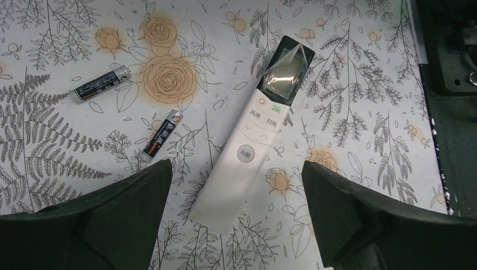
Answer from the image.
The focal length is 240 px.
Query: A vertical line sweeps across the photo from left to right. Which does it reach last, the battery at (115,77) or the remote? Format: JSON
Result: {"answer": "the remote"}
Query: Which side edge of the image does the remote manage to be nearer to than the battery at (115,77), right or left? Format: JSON
Result: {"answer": "right"}
Query: If y counts upward from the bottom of the image, does max(y of the remote, y of the battery at (115,77)) equal the y of the remote? Format: JSON
Result: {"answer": "no"}
